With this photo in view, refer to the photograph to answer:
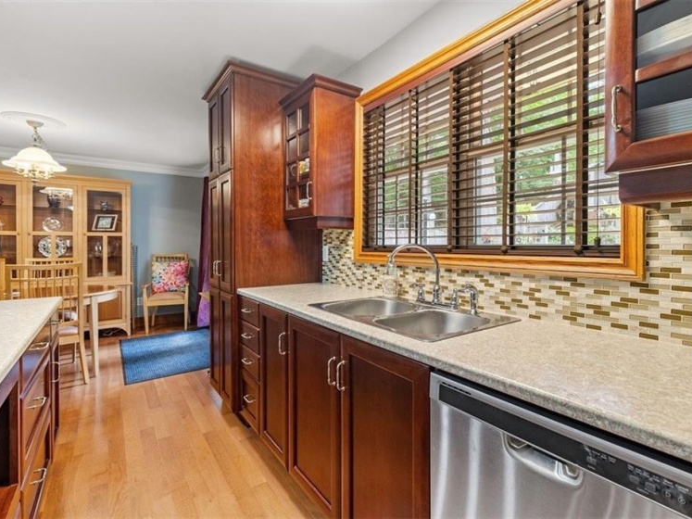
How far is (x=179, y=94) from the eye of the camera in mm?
2858

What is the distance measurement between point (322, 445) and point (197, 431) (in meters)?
1.23

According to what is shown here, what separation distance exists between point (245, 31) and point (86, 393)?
2892 mm

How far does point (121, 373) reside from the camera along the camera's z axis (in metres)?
3.26

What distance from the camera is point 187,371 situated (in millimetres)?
3324

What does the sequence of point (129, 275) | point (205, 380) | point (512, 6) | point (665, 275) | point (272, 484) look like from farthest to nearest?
1. point (129, 275)
2. point (205, 380)
3. point (272, 484)
4. point (512, 6)
5. point (665, 275)

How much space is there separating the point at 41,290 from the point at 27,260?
0.89 metres

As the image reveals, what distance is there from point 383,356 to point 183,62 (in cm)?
238

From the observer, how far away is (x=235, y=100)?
2.33m

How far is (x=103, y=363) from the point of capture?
11.6 ft

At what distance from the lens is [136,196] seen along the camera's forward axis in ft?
16.8

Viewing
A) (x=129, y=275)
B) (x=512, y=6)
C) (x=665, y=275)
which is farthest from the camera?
(x=129, y=275)

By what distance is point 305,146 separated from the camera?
237cm

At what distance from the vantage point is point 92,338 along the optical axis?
125 inches

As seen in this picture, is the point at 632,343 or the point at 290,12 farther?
the point at 290,12

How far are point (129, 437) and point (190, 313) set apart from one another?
11.6ft

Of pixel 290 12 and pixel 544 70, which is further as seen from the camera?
pixel 290 12

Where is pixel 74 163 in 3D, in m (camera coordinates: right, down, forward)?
(-3.58, -1.27, 4.78)

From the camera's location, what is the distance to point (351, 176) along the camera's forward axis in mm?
2336

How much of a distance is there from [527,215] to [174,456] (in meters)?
2.23

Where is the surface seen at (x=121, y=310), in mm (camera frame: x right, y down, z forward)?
(-2840, 653, 4570)

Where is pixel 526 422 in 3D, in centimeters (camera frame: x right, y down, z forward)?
(39, 35, 75)

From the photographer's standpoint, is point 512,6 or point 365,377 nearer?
point 365,377
